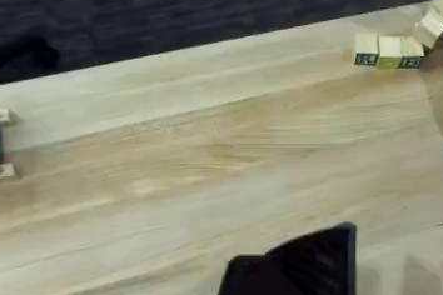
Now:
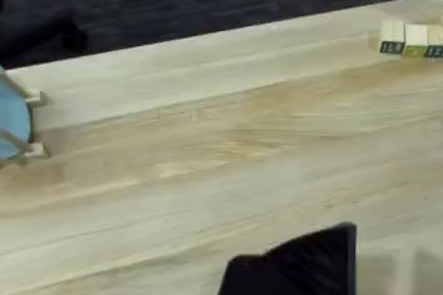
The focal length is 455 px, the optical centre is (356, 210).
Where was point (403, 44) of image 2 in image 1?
[377, 56]
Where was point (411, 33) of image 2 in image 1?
[384, 44]
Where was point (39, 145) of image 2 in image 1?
[9, 166]
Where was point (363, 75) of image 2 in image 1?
[339, 87]
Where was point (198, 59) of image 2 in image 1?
[172, 74]
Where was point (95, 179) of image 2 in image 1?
[69, 199]
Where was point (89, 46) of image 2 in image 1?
[60, 64]
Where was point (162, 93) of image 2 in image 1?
[136, 109]
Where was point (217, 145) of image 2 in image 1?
[193, 161]
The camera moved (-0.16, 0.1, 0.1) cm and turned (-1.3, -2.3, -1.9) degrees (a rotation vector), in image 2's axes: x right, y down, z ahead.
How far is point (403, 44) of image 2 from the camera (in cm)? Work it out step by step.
Same point in image 1: (377, 56)
Lens distortion: small
With the camera's turn undone = (377, 56) rotated by (1.3, 2.3, 1.9) degrees = (401, 45)
Parallax in x = 401 - 403 = -2 px, too small to triangulate
Depth by eye: about 60.1 cm
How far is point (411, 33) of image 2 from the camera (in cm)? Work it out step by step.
Same point in image 1: (384, 44)
Lens distortion: small
With the camera's turn undone = (384, 44) rotated by (1.3, 2.3, 1.9) degrees = (408, 33)
Parallax in x = 408 - 411 = -3 px, too small to triangulate
Depth by eye: about 60.0 cm
